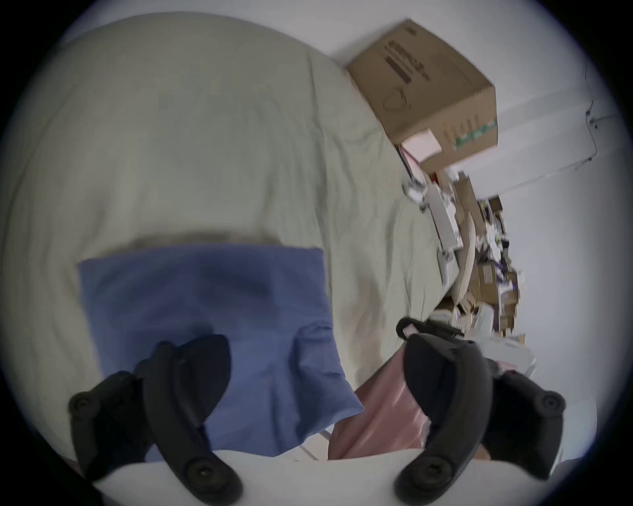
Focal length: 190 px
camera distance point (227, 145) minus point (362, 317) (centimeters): -7.5
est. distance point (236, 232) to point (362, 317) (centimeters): 20.5
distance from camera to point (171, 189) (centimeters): 13.9
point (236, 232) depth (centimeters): 17.6
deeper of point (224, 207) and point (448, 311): point (448, 311)
